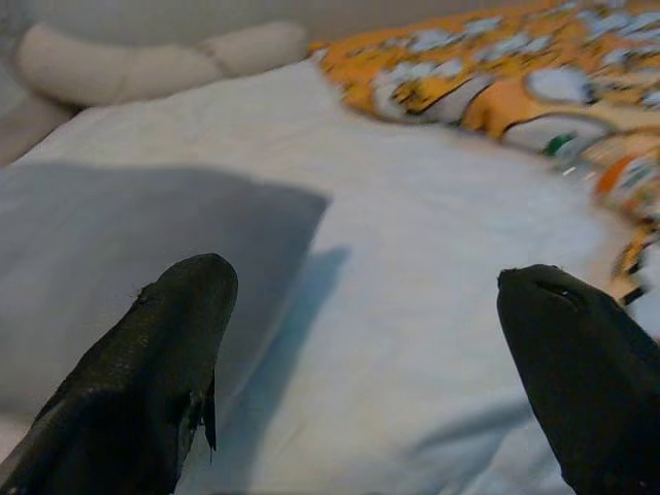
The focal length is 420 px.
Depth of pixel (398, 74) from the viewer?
The camera is 915 mm from pixel (398, 74).
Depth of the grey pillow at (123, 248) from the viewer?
The camera is 297 mm from the grey pillow at (123, 248).
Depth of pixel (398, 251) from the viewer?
The camera is 464 mm from pixel (398, 251).
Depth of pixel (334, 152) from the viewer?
The camera is 680 mm from pixel (334, 152).
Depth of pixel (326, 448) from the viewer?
The camera is 316 mm from pixel (326, 448).
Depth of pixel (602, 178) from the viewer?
The camera is 460 mm from pixel (602, 178).
